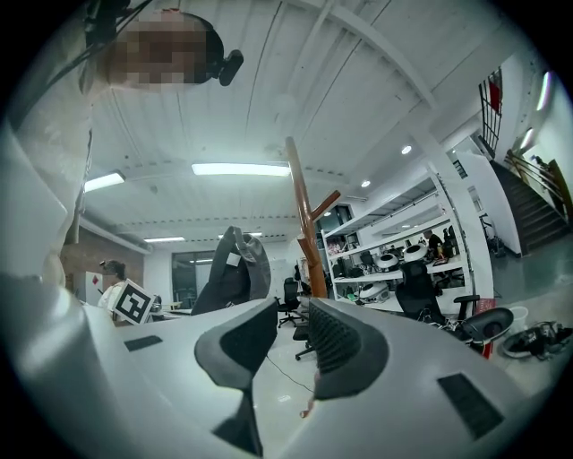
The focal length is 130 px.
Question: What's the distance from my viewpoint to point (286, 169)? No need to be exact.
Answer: 64 inches

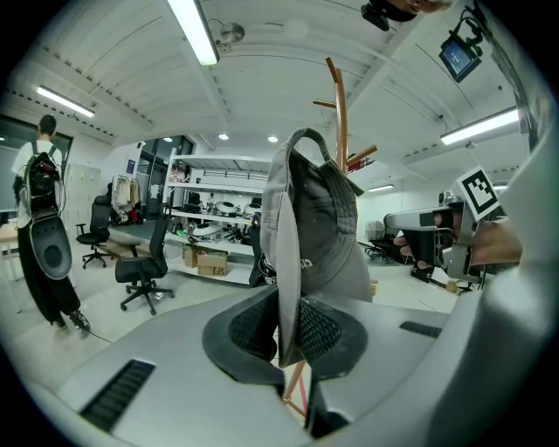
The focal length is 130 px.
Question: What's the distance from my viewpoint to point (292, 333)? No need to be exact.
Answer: 3 inches

